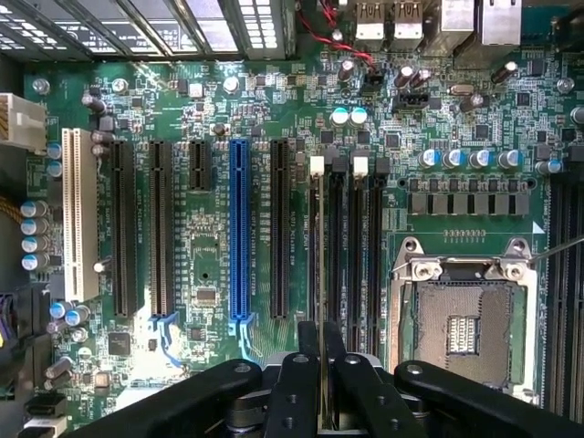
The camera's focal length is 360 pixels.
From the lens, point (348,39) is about 178 mm away.
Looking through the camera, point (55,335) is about 192 mm away.
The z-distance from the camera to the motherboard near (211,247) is 190 mm.
